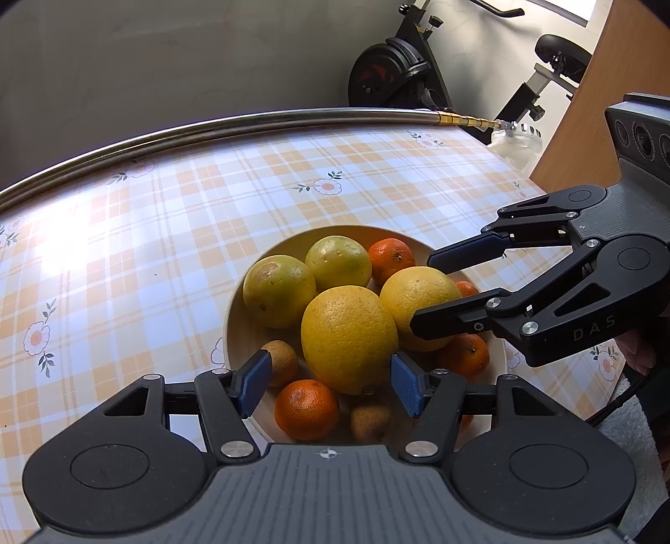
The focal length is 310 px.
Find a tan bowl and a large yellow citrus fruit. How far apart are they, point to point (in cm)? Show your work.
Tan bowl: at (245, 337), depth ~ 18.6 cm
Large yellow citrus fruit: at (347, 329), depth ~ 15.7 cm
Gap across the image ~ 6.1 cm
Depth gap = 18.6 - 15.7 = 2.9 cm
Straight-line distance = sqrt(gap across the image**2 + depth gap**2) = sqrt(6.1**2 + 2.9**2) = 6.8 cm
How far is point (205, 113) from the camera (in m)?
1.176
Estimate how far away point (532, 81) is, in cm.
62.9
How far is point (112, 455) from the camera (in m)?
0.046
